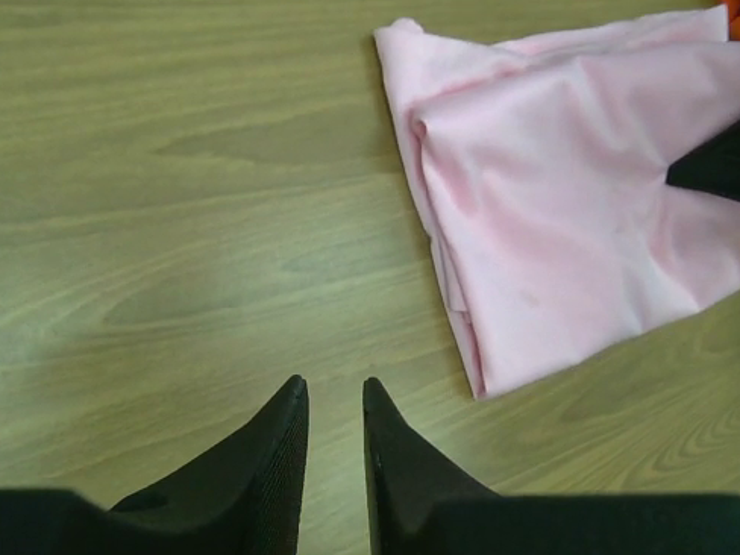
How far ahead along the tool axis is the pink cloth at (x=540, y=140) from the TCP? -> 239 mm.
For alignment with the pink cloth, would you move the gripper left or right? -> Right.
